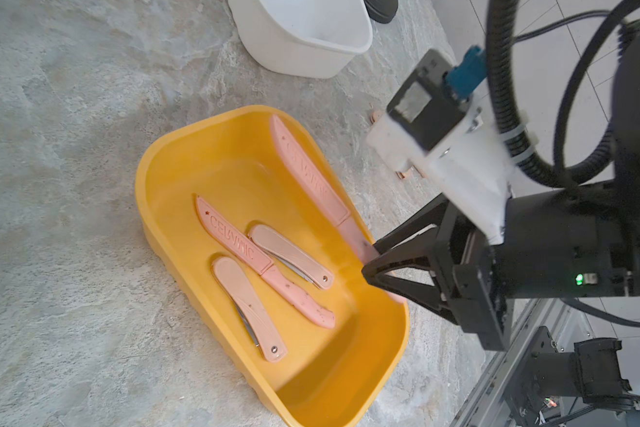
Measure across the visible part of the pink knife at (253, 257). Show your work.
True size ≈ 16.4 cm
Edges: (196, 207), (333, 327)
Size in the image = √((333 − 196)² + (327 − 207)²) = 182 px
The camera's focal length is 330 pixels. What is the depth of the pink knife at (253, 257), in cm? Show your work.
Depth = focal length × true size ÷ size in the image = 330 × 16.4 ÷ 182 = 29.7 cm
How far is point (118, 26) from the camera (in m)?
0.284
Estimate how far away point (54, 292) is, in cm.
21.7
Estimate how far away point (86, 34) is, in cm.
26.8
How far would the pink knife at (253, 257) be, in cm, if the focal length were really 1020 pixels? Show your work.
Depth = focal length × true size ÷ size in the image = 1020 × 16.4 ÷ 182 = 91.9 cm
